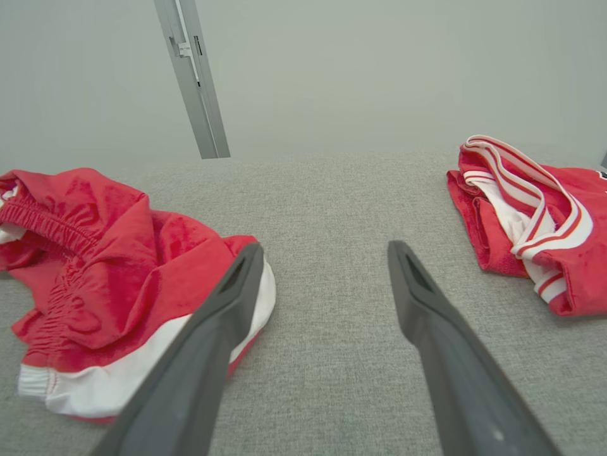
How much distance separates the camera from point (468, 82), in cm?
64.7 cm

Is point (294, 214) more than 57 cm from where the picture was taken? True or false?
false

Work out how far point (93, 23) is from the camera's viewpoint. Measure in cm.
61.2 cm

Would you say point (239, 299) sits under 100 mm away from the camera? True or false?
true

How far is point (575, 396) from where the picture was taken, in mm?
156 mm

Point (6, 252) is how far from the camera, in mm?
247 mm

